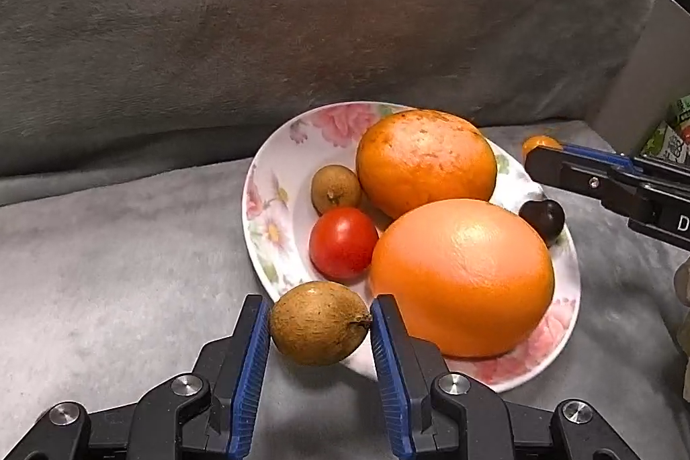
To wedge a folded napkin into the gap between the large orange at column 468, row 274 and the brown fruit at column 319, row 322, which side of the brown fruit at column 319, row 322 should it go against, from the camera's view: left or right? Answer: Right.
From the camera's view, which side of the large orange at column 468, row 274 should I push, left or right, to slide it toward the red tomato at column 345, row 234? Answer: Right.
